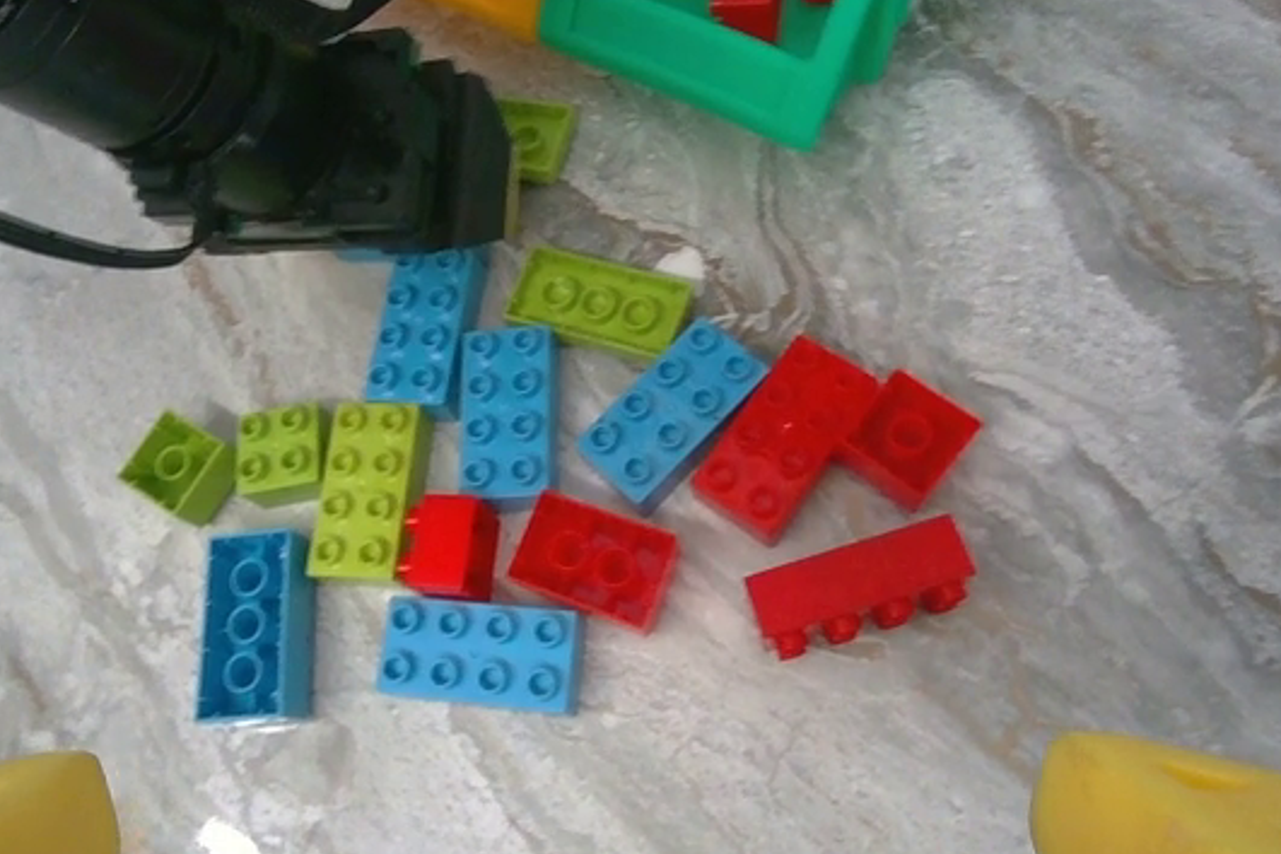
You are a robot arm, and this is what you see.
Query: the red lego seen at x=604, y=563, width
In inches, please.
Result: about 1.2 inches
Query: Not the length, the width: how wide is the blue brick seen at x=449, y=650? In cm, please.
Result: about 3.1 centimetres
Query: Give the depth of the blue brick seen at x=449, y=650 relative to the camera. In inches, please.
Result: about 11.9 inches
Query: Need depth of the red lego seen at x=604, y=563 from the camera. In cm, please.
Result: about 30.1 centimetres
